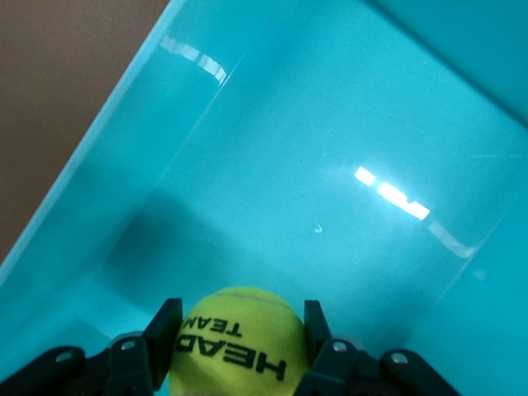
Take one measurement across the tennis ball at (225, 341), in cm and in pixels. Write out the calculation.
Actual size ≈ 5.3 cm
Endpoints: (176, 341), (304, 341)
Size in pixels = 304 − 176 = 128 px
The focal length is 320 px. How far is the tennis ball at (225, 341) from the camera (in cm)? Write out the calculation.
Depth = focal length × actual size / size in pixels = 320 × 5.3 / 128 = 13.2 cm
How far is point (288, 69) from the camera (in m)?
0.218
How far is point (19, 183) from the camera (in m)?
0.218
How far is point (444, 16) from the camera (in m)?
0.185
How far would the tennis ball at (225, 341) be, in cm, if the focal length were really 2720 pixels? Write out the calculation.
Depth = focal length × actual size / size in pixels = 2720 × 5.3 / 128 = 112.6 cm
